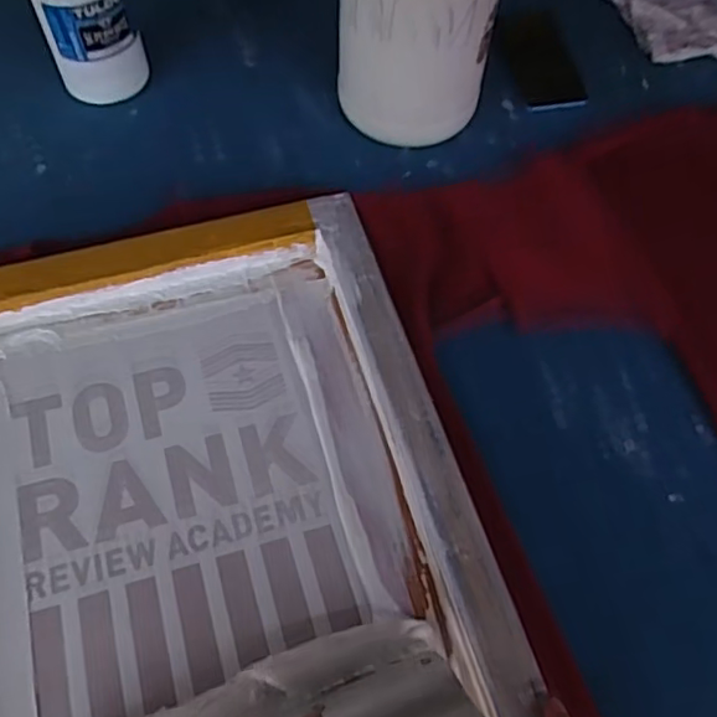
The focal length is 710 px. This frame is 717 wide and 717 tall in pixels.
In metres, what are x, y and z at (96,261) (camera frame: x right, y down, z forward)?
(-0.245, -0.090, 0.668)

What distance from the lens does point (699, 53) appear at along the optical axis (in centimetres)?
88.8

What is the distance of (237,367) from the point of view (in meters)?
0.633

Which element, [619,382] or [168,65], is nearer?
[619,382]

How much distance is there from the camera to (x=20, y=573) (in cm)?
53.2

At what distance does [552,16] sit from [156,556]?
79.1cm

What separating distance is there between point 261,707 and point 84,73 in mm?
677

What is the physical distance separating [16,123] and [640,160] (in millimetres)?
676

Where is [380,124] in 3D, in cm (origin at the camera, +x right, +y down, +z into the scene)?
(2.3, -24.9, 78.1)

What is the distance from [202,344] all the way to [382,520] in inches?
9.14

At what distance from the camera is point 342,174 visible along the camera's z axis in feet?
2.476

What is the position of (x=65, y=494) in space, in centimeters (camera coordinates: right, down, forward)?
(-24.0, 11.2, 56.9)

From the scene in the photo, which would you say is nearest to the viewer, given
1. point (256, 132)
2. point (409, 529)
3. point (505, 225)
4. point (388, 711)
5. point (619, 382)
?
point (388, 711)

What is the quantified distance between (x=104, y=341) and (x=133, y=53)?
1.170 feet

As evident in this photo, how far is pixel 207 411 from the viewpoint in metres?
0.611

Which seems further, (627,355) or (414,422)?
(627,355)

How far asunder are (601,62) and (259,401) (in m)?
0.600

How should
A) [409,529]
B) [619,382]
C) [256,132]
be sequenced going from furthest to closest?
[256,132] → [619,382] → [409,529]

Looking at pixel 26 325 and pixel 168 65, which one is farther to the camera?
pixel 168 65

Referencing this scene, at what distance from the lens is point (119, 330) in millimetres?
655

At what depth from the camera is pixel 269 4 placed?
0.917m

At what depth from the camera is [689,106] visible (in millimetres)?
830

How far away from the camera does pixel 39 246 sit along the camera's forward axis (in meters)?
0.687
